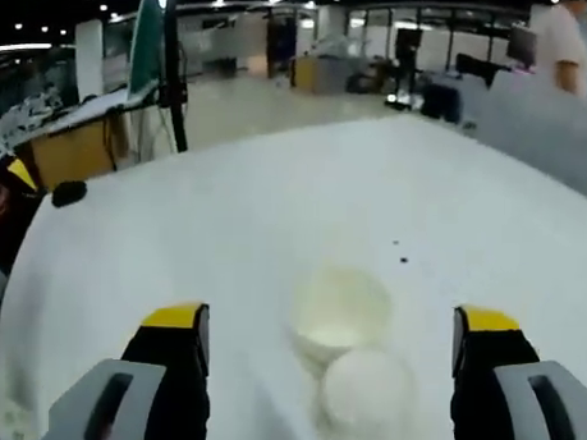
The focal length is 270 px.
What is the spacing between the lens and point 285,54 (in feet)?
18.238

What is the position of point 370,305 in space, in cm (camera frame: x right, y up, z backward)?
(4.8, -5.6, -16.4)

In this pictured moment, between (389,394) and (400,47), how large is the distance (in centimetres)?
489.1

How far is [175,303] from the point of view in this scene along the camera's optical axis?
26.2 centimetres

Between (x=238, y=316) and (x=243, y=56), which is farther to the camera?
(x=243, y=56)

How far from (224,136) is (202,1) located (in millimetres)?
4277

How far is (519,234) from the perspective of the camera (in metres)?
0.319

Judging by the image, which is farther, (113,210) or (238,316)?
(113,210)

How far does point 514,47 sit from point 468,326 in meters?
2.810

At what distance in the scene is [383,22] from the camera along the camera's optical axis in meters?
4.609

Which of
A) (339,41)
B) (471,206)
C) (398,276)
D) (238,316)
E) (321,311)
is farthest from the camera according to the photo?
(339,41)

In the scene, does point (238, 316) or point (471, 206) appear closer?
point (238, 316)

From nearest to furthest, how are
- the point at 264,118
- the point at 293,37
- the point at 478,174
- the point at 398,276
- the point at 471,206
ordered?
the point at 398,276 < the point at 471,206 < the point at 478,174 < the point at 264,118 < the point at 293,37

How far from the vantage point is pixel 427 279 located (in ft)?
0.912

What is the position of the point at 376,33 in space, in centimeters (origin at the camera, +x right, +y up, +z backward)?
(178.4, 418.9, -485.8)

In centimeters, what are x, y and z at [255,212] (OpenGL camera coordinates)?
(-5.6, 1.0, -39.6)

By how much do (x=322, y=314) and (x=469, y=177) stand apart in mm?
498

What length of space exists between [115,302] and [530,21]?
18.417 feet

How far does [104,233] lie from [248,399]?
0.329 metres

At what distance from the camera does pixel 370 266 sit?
0.994 feet

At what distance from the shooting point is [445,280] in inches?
10.70

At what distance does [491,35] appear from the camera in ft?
10.588

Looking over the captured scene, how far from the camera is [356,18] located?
190.09 inches
